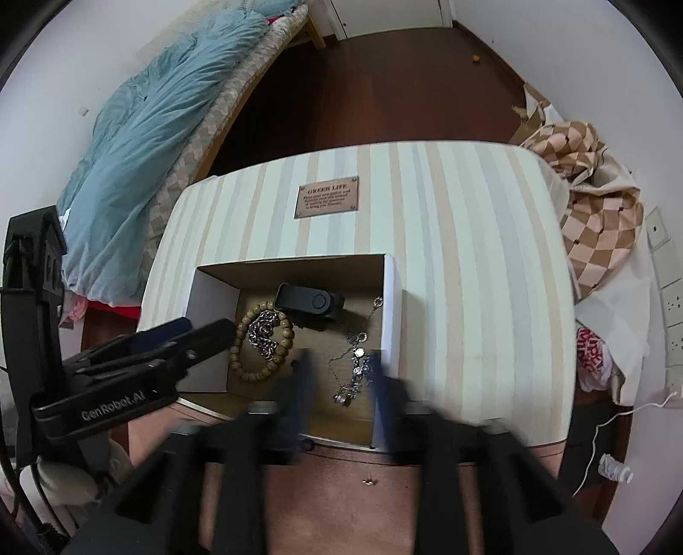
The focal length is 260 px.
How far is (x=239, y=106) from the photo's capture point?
624mm

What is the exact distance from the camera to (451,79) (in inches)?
34.88

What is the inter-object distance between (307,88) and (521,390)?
161.8cm

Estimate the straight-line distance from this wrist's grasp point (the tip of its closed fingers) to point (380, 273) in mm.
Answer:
84

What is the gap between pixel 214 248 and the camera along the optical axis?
319 mm

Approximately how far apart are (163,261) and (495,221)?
45.8cm

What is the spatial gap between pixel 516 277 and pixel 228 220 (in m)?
0.34

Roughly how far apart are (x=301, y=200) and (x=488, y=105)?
108.2 centimetres

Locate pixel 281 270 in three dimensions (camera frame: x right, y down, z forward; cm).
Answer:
(-4.6, -1.6, 20.8)

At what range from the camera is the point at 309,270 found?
0.651 ft

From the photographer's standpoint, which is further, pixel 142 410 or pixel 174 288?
pixel 174 288

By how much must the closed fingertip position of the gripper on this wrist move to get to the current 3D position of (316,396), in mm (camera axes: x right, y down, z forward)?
(-21, 57, 90)

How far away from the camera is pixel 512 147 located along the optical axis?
0.753ft

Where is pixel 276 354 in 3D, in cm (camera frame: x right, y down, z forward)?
(-5.9, 5.9, 23.6)

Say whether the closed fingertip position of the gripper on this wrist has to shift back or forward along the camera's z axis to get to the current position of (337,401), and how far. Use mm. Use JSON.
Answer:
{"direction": "forward", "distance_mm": 82}

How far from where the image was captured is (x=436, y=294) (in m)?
0.21

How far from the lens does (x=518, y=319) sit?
7.27 inches

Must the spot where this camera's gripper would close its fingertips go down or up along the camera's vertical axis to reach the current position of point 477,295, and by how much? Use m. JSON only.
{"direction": "up", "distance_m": 0.032}

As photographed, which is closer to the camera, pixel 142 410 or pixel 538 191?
pixel 142 410

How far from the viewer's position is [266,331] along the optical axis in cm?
24.9

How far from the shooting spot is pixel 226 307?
0.842 feet

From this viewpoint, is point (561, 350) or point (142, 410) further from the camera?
point (561, 350)

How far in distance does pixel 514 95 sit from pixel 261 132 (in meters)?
1.26

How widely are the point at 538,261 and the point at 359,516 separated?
11.17 inches

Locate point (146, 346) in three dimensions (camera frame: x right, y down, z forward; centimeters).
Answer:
(-15.0, 4.3, 16.2)

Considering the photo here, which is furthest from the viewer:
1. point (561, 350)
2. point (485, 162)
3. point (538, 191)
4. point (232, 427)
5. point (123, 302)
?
point (123, 302)

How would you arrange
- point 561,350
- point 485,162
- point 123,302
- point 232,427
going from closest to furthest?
point 232,427 → point 561,350 → point 485,162 → point 123,302
